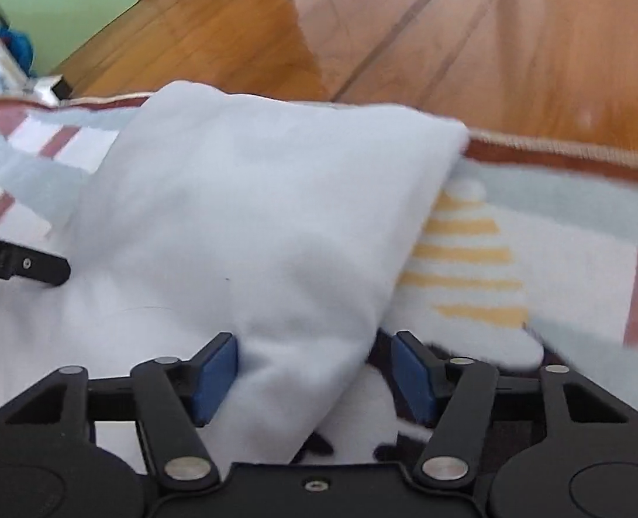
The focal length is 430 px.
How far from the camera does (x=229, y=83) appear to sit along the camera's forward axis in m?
0.401

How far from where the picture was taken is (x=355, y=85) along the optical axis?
0.334 m

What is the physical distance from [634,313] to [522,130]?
0.146m

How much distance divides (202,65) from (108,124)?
12.7 cm

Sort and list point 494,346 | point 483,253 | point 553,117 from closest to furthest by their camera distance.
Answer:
point 494,346
point 483,253
point 553,117

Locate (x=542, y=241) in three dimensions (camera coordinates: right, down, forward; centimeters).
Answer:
(10.8, -0.8, 19.1)

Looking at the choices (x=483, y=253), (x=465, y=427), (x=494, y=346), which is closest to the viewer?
(x=465, y=427)

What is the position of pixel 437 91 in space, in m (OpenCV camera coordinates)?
(0.088, -0.124, 0.299)

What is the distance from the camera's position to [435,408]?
0.090 meters

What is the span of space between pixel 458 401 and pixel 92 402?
76 mm

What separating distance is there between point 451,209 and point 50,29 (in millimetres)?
936

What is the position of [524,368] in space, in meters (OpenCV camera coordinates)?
(0.080, 0.043, 0.153)

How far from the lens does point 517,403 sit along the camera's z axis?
0.276 ft

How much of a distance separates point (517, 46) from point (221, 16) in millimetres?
434

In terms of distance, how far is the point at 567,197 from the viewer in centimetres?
20.1

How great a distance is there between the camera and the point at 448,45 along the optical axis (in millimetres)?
333

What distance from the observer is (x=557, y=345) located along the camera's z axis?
155mm

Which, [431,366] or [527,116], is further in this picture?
[527,116]

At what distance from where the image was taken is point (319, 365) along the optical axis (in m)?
0.149

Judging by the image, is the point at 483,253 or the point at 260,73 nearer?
the point at 483,253

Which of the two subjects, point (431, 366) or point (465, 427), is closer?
point (465, 427)

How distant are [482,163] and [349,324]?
136 mm

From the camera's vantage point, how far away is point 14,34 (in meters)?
0.580
